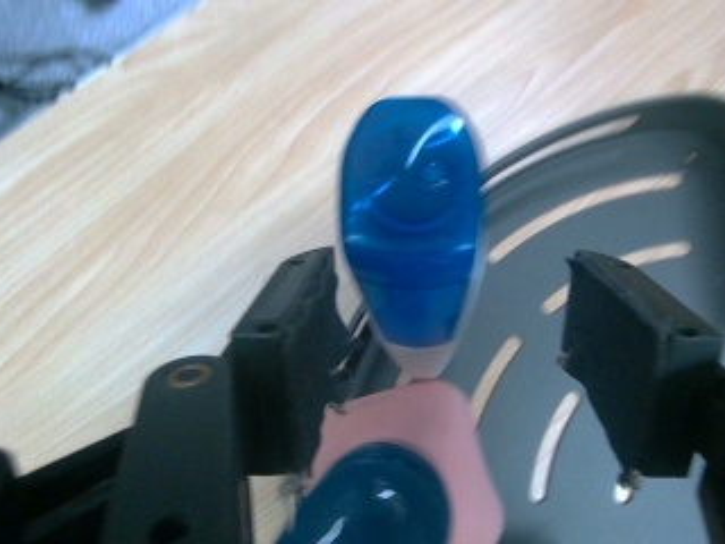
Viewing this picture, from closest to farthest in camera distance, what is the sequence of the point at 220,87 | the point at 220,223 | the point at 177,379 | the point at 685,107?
1. the point at 177,379
2. the point at 685,107
3. the point at 220,223
4. the point at 220,87

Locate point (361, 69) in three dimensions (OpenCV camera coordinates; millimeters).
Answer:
(0, -128, 311)

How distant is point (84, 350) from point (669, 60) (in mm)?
384

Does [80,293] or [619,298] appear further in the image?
[80,293]

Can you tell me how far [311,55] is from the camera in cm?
31.9

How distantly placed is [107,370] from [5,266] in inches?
3.80

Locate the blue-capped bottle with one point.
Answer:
(415, 241)

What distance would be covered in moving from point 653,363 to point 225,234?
10.24 inches

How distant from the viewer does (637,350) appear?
7.4 centimetres

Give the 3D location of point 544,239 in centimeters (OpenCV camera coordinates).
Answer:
(10.1, -1.8, 26.4)

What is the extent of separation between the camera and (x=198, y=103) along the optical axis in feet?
1.057

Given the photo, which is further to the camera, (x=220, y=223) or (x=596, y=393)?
(x=220, y=223)

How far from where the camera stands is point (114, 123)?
0.328 m

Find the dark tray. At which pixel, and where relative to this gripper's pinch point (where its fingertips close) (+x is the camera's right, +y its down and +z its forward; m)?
(723,227), offset (0.177, -0.031, 0.139)

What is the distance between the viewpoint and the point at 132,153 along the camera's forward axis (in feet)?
1.049

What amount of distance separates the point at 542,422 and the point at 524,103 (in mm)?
185

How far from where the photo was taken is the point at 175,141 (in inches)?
12.49

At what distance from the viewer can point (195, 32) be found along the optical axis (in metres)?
0.337

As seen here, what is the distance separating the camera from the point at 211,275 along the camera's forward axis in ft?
0.953
